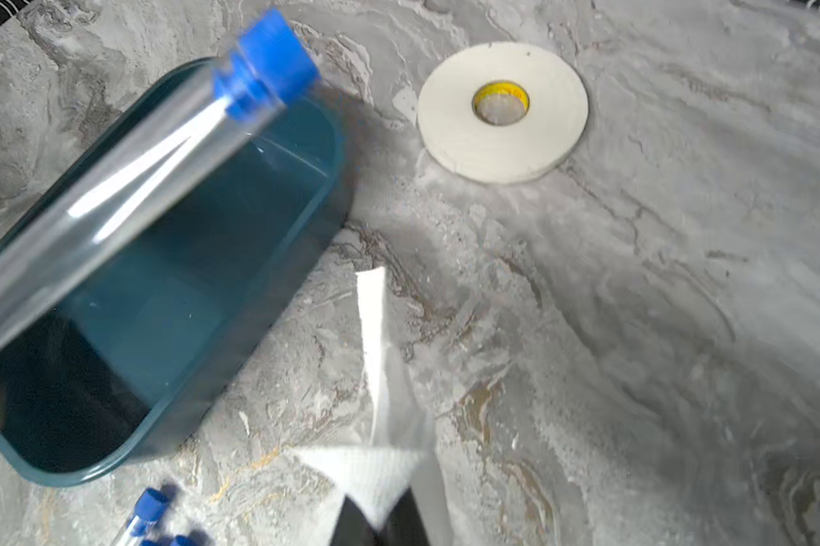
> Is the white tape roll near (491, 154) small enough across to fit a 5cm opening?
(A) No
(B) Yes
A
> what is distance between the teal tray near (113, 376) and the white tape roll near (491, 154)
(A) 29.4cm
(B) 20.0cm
A
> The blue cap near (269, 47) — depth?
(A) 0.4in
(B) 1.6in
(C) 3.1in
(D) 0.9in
C
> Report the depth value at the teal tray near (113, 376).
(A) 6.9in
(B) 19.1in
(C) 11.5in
C
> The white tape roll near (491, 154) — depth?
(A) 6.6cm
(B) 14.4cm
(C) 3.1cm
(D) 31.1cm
D
